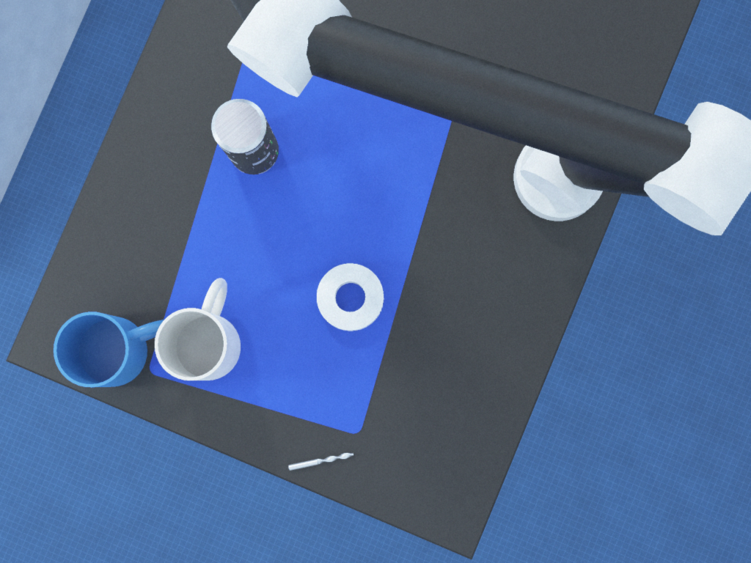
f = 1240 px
Prompt: depth of the can at (245, 136)
Answer in meters. Return JSON.
Response: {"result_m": 1.19}

Prompt: Depth check: which is nearer the camera, the surface at (139, 212) or the surface at (360, 80)? Return JSON.
Response: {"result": "surface at (360, 80)"}

Prompt: Could you estimate how far the mug at (102, 349) is from the camera, in meters? Return JSON.
Response: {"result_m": 1.31}

Prompt: distance camera the surface at (708, 465)
Answer in meters. Return JSON.
Response: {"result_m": 1.98}

Prompt: More than 0.7 meters between the camera and the surface at (455, 125)? Return JSON.
Response: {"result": true}

Prompt: camera to the surface at (673, 354) distance pls
Answer in meters. Return JSON.
Response: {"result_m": 2.00}

Prompt: What's the distance to the surface at (182, 344) from the camera position, in meters? Return JSON.
Response: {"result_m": 1.30}

Prompt: Camera-to-surface at (197, 328) range, in meters? Return JSON.
Response: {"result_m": 1.31}

